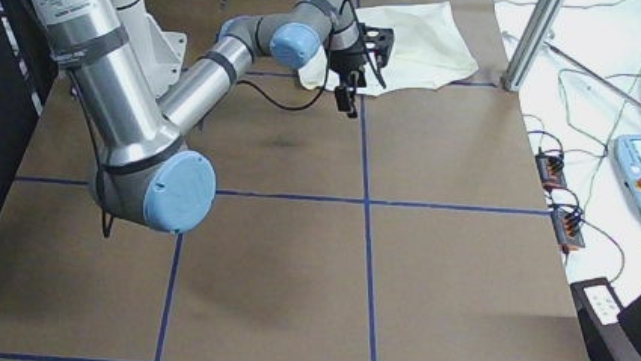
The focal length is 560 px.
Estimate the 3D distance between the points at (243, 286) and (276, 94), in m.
0.560
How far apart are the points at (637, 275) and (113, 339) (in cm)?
114.4
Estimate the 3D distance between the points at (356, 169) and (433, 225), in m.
0.214
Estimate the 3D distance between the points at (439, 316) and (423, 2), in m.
1.009
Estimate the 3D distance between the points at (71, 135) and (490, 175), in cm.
99.4
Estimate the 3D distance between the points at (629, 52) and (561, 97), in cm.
33.8
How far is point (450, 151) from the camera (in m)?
1.320
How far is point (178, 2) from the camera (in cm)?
164.6
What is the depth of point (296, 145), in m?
1.332
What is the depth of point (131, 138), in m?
0.718
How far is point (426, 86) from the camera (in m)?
1.444
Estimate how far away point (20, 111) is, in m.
1.370
